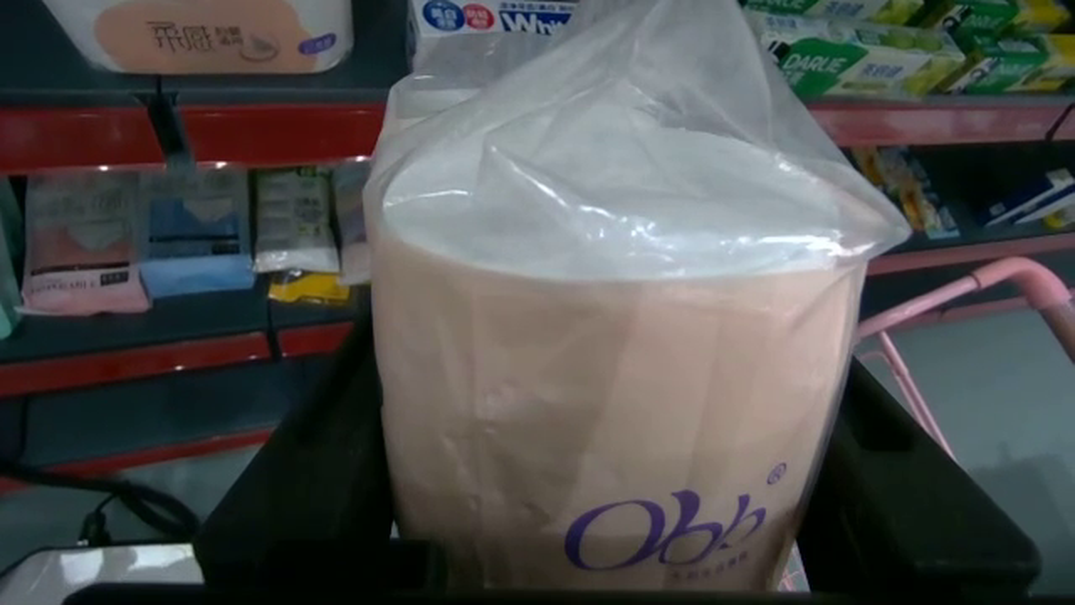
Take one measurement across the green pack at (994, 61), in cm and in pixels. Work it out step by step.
Actual size ≈ 5.6 cm
Endpoints: (994, 37), (994, 93)
Size in the image = 93 − 37 = 56 px
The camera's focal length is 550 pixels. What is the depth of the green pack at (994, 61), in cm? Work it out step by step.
Distance from the camera = focal length × actual size / size in the image = 550 × 5.6 / 56 = 55.0 cm
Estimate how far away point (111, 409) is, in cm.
94.3
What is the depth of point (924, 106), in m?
0.534
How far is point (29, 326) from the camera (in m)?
0.625
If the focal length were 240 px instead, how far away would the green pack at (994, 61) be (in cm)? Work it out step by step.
Distance from the camera = focal length × actual size / size in the image = 240 × 5.6 / 56 = 24.0 cm
